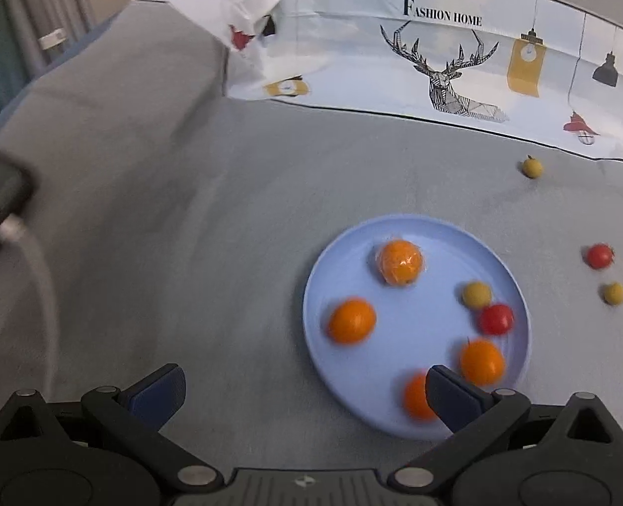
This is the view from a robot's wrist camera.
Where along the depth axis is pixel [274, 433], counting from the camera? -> 9.7 in.
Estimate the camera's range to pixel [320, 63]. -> 20.5 in.
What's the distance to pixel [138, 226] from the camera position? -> 10.7 in.
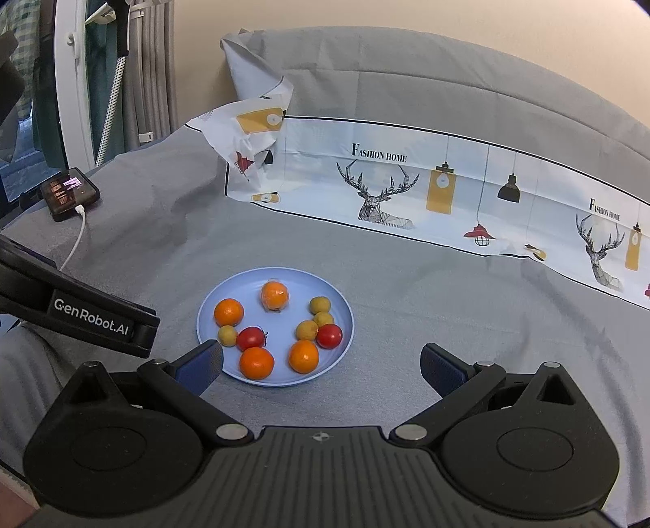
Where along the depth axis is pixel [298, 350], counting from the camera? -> 12.9 in.
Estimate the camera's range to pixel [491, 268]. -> 20.1 in.
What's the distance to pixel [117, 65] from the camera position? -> 20.7 in.
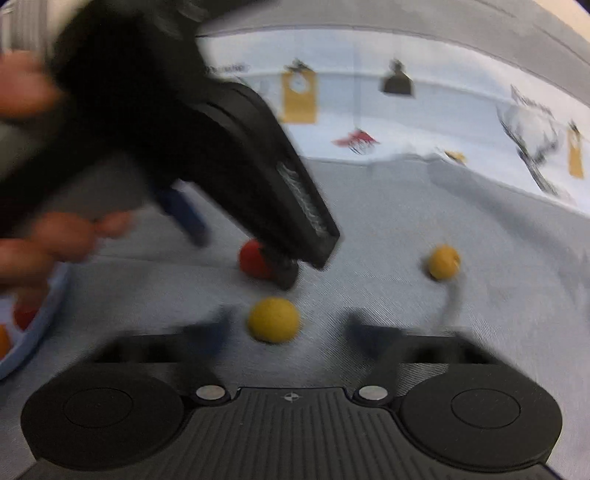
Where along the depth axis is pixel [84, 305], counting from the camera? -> 6.0 in.
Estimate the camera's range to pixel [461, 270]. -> 7.1 in.
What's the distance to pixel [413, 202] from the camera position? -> 10.0 in.
